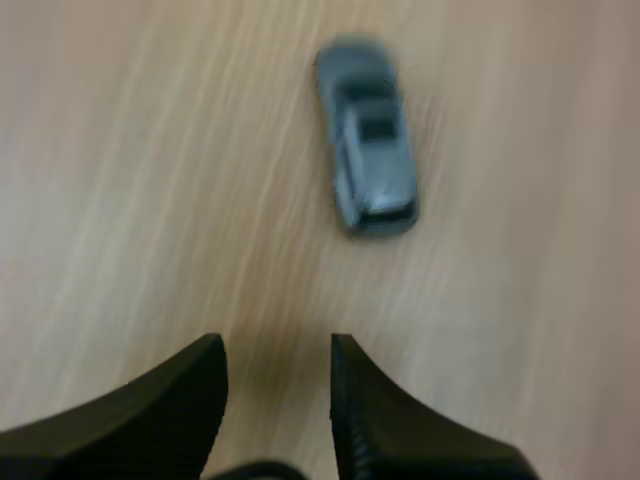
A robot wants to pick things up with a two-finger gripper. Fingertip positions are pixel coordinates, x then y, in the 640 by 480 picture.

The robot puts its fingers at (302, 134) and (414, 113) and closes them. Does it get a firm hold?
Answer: Yes

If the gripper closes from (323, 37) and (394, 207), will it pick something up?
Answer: No

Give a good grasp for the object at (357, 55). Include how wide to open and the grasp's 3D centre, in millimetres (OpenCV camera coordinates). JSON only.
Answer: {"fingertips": [[295, 148], [426, 131]], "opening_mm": 48, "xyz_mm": [14, -37, 139]}

